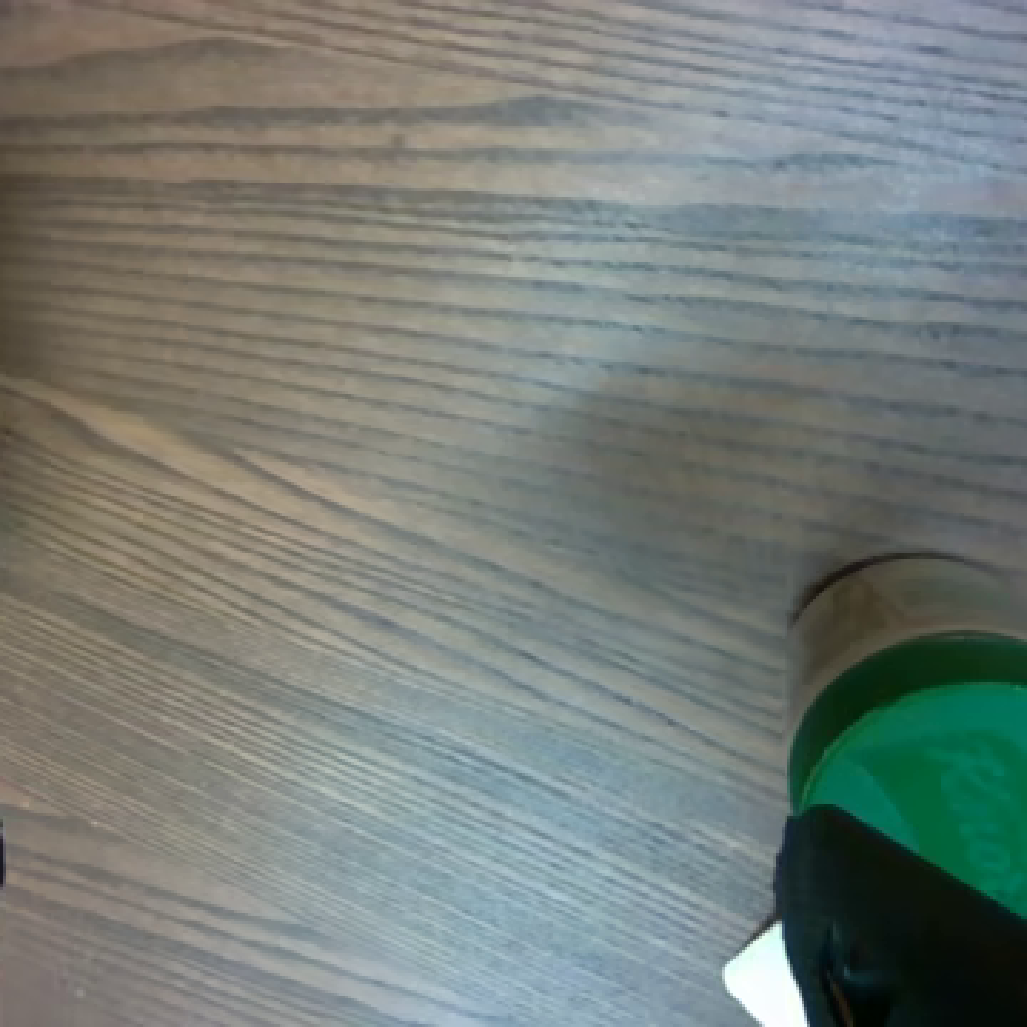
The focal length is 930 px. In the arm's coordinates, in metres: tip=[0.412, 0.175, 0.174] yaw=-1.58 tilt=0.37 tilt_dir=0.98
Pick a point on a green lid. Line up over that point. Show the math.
Green lid: pixel (1002, 768)
Going straight down, the gripper lands at: (610, 498)
Error right in the picture ≈ 0.080 m
Error up in the picture ≈ -0.025 m
Picture right, in the arm's axes = (cos(yaw), sin(yaw)) = (cos(-1.58), sin(-1.58)) = (-0.009, -1.000)
Picture up, in the arm's axes = (-sin(yaw), cos(yaw)) = (1.000, -0.009)
Move = error right × picture right + error up × picture up = 0.080 × (-0.009, -1.000) + (-0.025) × (1.000, -0.009) = (-0.026, -0.080) m
New position = tip + move = (0.412, 0.175) + (-0.026, -0.080) = (0.386, 0.095) m
Length of the move = √((-0.026)² + (-0.080)²) = 0.084 m
Lined up before the move (within 0.02 m)? 0.084 ≥ 0.02, so no
